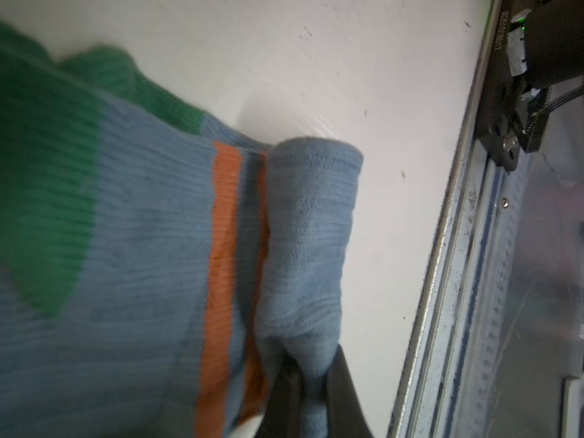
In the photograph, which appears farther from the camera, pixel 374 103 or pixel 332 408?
pixel 374 103

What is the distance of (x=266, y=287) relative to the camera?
0.076 metres

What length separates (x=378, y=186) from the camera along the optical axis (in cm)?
13.3

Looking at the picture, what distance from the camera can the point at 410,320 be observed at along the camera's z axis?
6.01 inches

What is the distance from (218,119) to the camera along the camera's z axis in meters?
0.088

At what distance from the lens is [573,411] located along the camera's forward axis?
349mm

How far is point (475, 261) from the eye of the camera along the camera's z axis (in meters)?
0.190

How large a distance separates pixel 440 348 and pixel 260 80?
0.194 meters

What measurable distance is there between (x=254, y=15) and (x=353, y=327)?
0.139 m

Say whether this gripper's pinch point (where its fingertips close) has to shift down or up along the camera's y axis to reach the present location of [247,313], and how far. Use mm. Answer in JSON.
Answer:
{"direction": "up", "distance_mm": 20}

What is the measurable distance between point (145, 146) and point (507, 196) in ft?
0.957

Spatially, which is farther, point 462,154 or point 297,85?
point 462,154

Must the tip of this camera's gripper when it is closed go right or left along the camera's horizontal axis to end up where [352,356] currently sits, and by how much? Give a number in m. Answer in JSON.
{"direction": "right", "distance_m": 0.025}

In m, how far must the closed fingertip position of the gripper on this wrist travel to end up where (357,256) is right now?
0.053

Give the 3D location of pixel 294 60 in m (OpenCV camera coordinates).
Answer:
(0.002, -0.063, 0.104)

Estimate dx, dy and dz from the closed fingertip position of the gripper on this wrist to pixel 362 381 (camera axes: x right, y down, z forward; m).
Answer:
(0.031, 0.033, 0.037)

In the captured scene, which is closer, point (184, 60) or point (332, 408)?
point (332, 408)

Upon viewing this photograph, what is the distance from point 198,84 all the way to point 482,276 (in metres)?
0.240

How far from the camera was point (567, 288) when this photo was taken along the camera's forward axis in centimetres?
34.0

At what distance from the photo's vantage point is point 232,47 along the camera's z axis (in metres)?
0.091

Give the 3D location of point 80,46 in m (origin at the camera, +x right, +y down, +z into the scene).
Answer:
(-0.056, -0.043, 0.071)

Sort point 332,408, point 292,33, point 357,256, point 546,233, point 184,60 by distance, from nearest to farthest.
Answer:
1. point 332,408
2. point 184,60
3. point 292,33
4. point 357,256
5. point 546,233

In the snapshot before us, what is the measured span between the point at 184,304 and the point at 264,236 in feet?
0.105

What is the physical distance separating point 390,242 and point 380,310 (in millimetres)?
37

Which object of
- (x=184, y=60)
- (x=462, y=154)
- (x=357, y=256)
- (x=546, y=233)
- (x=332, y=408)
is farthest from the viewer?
(x=546, y=233)

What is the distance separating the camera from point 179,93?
8.2 centimetres

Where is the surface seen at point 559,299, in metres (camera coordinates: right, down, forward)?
(0.389, 0.109, 0.319)
